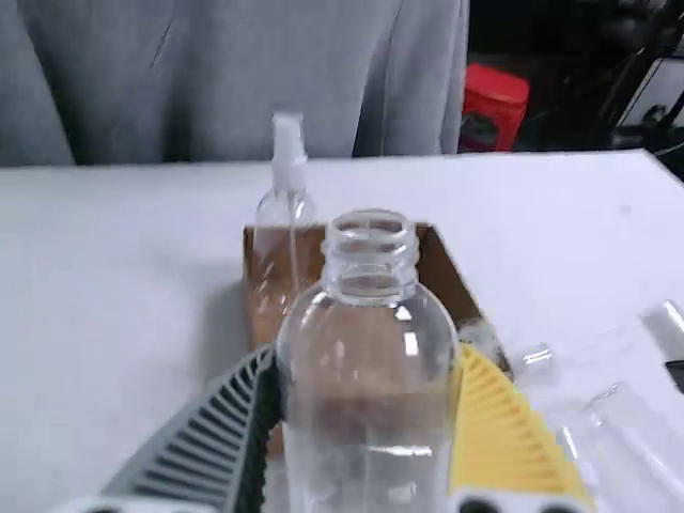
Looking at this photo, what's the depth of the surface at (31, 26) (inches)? ~15.8 in
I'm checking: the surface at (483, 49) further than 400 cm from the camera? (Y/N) N
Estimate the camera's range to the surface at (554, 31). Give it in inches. ~67.0 in
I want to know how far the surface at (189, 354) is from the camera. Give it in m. ~0.334 m
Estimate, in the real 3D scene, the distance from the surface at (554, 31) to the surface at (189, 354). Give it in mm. ~1826 mm
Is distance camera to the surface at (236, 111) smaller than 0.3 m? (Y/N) N
